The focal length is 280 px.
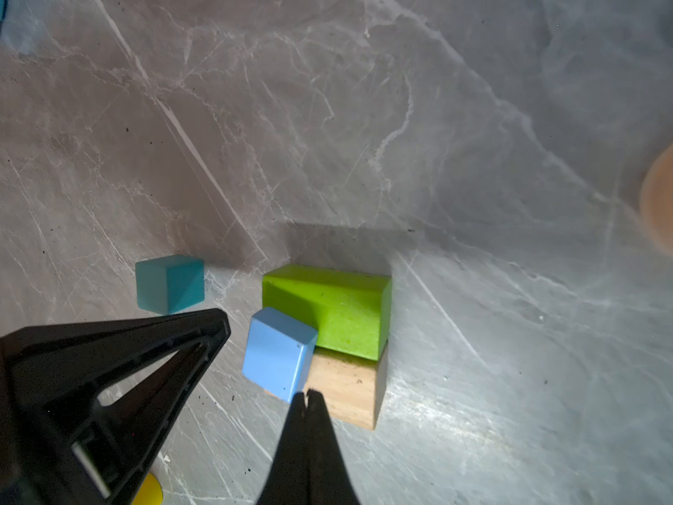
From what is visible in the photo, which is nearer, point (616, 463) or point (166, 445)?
point (616, 463)

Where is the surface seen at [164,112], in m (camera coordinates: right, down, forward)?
(-0.121, -0.092, 0.185)

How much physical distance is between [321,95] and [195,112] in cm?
9.0

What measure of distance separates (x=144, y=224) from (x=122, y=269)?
51 millimetres

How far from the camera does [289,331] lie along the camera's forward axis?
12.7 centimetres

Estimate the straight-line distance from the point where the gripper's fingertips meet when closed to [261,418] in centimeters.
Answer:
12.3

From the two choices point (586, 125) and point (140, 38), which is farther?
point (140, 38)

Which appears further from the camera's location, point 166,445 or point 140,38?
point 166,445

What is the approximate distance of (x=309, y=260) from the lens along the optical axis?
0.165 meters

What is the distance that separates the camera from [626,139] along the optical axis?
0.378ft

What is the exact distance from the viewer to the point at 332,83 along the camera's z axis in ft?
0.478

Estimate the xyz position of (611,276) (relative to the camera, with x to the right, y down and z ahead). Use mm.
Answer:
(106, 8, 123)

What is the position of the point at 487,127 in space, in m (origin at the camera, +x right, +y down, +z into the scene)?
(0.064, -0.050, 0.128)

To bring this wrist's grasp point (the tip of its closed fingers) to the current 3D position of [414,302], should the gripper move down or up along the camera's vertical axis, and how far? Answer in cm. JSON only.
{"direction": "up", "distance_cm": 2.5}

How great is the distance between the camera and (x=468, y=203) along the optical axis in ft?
0.441

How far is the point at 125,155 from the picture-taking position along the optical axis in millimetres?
204

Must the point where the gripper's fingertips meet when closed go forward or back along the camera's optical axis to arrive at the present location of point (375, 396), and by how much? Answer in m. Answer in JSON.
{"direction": "forward", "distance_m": 0.037}

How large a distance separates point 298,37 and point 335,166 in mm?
67

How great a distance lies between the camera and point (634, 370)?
0.410 feet

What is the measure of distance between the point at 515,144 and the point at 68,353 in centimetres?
18.7

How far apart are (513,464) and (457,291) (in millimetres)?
80

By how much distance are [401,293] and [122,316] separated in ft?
0.784

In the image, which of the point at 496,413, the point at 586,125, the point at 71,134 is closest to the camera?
the point at 586,125

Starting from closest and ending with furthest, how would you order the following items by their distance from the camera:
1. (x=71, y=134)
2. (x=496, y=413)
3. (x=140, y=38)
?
1. (x=496, y=413)
2. (x=140, y=38)
3. (x=71, y=134)

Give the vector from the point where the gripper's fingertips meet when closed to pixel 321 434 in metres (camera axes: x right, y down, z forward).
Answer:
(0.007, -0.004, -0.021)

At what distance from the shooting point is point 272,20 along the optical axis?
5.95 inches

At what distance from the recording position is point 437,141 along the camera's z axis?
135mm
